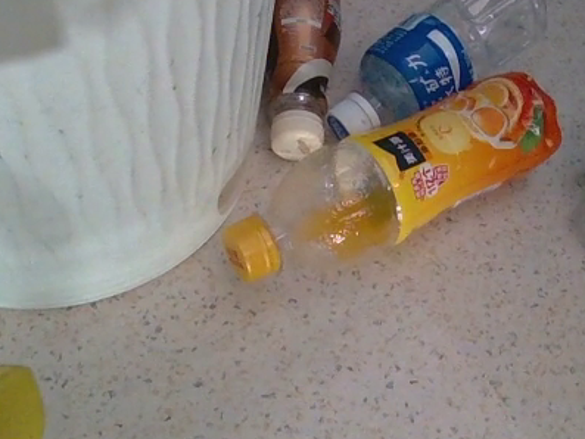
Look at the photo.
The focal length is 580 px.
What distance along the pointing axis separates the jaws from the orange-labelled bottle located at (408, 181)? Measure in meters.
It's 0.191m.
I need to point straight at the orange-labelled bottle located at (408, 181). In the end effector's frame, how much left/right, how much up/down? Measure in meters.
The gripper should go 0.043m to the right and 0.054m down.
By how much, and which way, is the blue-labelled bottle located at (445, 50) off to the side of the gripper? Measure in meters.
Should be 0.074m to the right.
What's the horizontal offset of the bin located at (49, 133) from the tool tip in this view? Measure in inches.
Around 3.5in to the left.
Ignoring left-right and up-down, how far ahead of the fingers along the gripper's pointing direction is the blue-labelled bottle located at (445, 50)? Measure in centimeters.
About 28.4cm along the axis.
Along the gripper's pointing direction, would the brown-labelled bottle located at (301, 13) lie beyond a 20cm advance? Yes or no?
Yes.
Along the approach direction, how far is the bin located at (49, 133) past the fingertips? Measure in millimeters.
Estimated 103mm.
